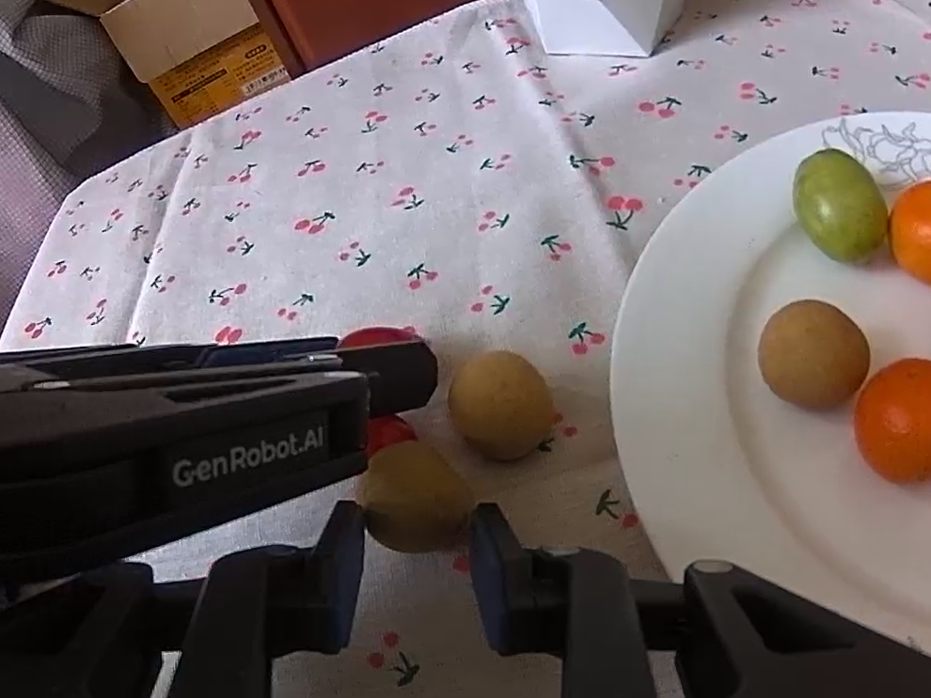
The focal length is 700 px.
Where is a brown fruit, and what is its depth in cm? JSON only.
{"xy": [416, 497], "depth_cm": 14.0}
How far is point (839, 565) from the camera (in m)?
0.13
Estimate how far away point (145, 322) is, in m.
0.28
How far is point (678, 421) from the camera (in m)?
0.16
